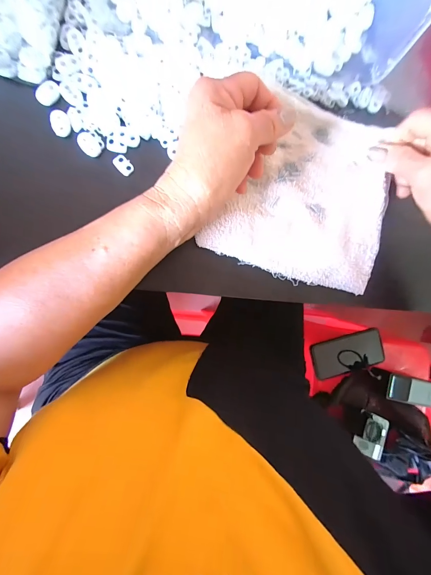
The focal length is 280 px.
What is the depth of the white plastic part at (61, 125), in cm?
25.7
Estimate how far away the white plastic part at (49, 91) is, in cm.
25.5
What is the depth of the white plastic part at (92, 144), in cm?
26.1
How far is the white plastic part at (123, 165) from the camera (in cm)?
26.7
